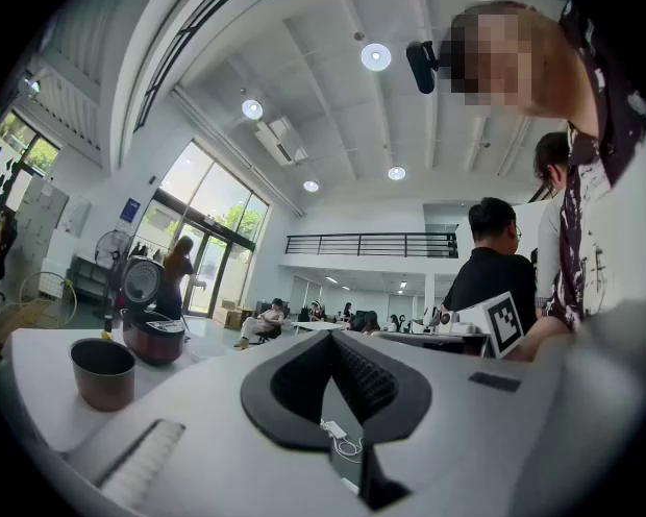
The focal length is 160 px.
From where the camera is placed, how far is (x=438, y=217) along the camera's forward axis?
5310mm

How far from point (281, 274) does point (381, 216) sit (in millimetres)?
4735

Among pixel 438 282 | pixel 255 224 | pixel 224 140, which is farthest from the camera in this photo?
pixel 255 224

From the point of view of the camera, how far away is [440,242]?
4463mm

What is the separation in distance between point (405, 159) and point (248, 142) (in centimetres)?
551.6

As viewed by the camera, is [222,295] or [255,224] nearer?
[222,295]

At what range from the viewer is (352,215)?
592.4 centimetres

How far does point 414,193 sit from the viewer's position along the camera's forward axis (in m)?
5.067

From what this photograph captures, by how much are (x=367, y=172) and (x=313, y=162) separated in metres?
2.190

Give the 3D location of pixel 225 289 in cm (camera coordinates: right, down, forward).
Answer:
(-315.8, 101.3, 462.1)

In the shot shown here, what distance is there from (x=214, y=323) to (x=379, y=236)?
5830 mm

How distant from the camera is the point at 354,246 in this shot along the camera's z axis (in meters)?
5.550

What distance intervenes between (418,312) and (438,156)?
6.248 m

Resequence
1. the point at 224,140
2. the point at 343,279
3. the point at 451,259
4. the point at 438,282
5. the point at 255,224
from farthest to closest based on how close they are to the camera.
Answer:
the point at 343,279 > the point at 255,224 > the point at 438,282 > the point at 451,259 > the point at 224,140

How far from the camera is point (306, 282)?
8.642m

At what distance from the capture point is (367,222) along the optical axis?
18.294 ft

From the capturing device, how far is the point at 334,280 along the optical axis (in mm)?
7147

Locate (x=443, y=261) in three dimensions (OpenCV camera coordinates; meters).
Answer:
(3.714, 0.104, 4.143)

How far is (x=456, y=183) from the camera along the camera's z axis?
14.435 feet

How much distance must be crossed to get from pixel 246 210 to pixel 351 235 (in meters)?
3.957

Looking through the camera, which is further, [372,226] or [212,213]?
[372,226]

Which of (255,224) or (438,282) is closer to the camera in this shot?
(438,282)

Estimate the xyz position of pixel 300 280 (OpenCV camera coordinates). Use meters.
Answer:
(-1.167, 1.172, 8.106)
